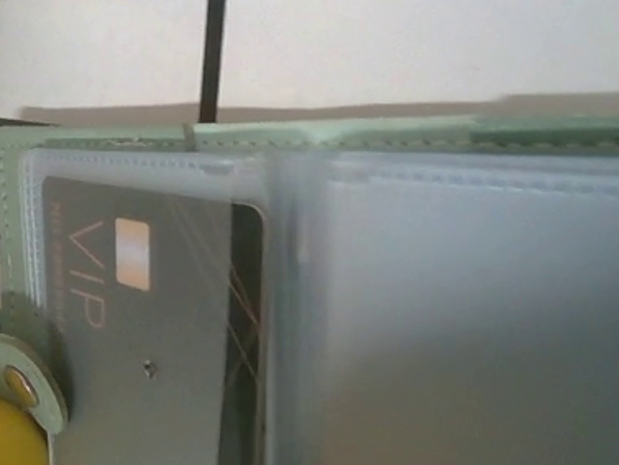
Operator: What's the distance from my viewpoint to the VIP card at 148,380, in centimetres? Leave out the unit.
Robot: 10.5
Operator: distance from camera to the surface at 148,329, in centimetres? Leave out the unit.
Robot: 10.4
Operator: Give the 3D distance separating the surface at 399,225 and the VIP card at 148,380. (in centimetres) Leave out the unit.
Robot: 5.3
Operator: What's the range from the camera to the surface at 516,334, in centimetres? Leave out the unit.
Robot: 7.1
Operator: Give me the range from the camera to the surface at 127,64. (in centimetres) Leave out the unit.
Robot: 11.5
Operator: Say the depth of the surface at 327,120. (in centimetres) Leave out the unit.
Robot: 9.1
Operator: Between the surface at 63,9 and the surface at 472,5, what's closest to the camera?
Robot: surface at 472,5
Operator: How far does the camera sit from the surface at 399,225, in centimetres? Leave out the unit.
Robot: 7.8
